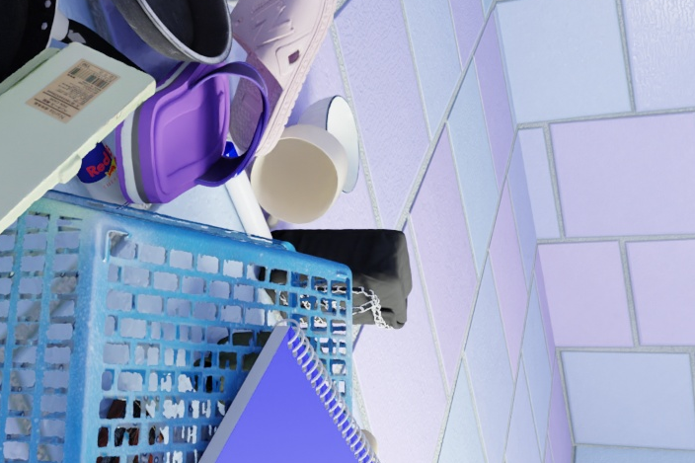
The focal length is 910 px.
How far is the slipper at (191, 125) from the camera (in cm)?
77.2
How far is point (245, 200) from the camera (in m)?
0.913
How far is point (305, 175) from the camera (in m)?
0.942
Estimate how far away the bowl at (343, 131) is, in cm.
109.1
